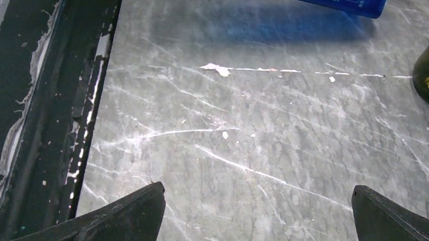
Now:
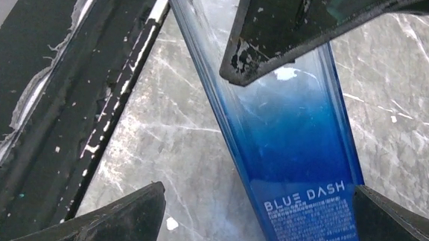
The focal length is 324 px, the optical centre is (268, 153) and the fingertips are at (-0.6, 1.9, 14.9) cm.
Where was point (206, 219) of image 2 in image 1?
[184, 206]
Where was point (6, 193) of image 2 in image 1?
[9, 229]
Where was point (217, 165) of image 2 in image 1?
[184, 159]
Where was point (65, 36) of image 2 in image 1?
[28, 90]
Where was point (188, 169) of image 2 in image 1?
[159, 169]
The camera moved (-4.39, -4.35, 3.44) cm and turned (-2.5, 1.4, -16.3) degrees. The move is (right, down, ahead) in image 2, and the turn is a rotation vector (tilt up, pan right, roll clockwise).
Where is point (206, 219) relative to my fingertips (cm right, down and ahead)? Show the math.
Match in image 1: (184, 206)
Lens distortion: small
Corrected for the turn = (184, 206) rotated by (2.5, -1.4, 16.3) degrees = (166, 165)
Disparity in y = 165 - 219 = -54 px
Pixels from centre = 165 - 153 = 12 px
Depth = (focal length · move down - pixels from centre · move ahead) / disparity = (324 · (-4.35) - 12 · 3.44) / (-54) = (-1409.4 - 41.28) / (-54) = -1450.68 / (-54) = 26.9 cm
Right of the camera = (x - centre x) · depth / focal length = (206 - 268) · 26.9 / 324 = -5.1 cm
Down from the camera = (y - centre y) · depth / focal length = (219 - 153) · 26.9 / 324 = 5.5 cm
From the fingertips = (right, down, depth) - fingertips = (-5.1, 5.5, 26.9) - (-0.6, 1.9, 14.9) = (-4.5, 3.6, 12.0) cm
Would the fingertips close on that exact spot? no
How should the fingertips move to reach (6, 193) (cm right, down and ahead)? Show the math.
Match in image 1: (9, 229)
Lens distortion: small
Corrected for the turn = (9, 229) rotated by (2.5, -1.4, 16.3) degrees = (-12, 138)
Disparity in y = 138 - 193 = -55 px
Pixels from centre = 138 - 153 = -15 px
Depth = (focal length · move down - pixels from centre · move ahead) / disparity = (324 · (-4.35) - (-15) · 3.44) / (-55) = (-1409.4 - (-51.6)) / (-55) = -1357.8 / (-55) = 24.7 cm
Right of the camera ≈ -20.3 cm
Down from the camera ≈ 3.1 cm
From the fingertips = (right, down, depth) - fingertips = (-20.3, 3.1, 24.7) - (-0.6, 1.9, 14.9) = (-19.7, 1.2, 9.8) cm
Would the fingertips close on that exact spot? no
